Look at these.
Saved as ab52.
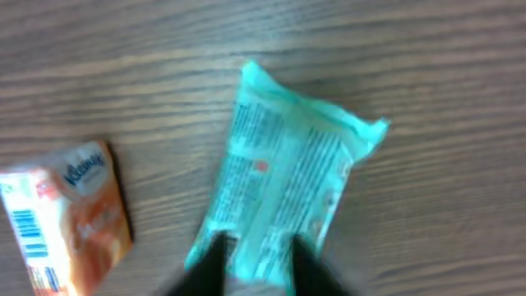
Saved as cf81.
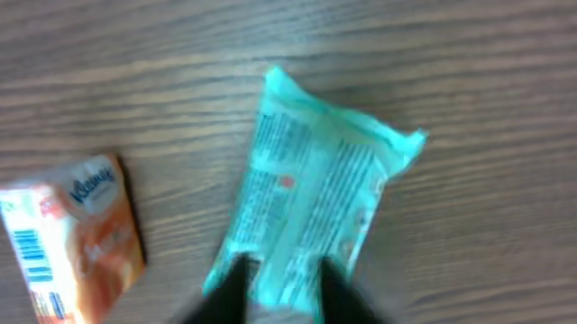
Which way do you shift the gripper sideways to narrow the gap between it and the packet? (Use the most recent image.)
Left
